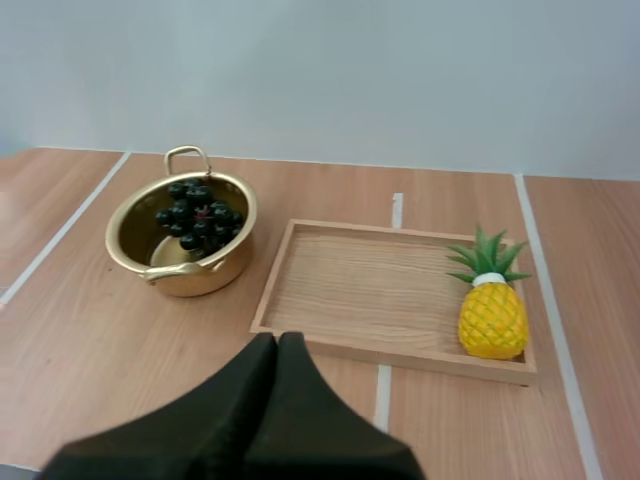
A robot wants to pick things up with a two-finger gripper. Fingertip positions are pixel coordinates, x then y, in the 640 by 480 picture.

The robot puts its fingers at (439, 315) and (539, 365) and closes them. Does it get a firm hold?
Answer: Yes

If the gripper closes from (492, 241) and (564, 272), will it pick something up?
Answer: No

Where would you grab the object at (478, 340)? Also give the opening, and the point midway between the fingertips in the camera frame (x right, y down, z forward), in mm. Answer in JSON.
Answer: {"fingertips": [[444, 297], [533, 310]], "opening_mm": 80, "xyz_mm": [157, 57, 365]}

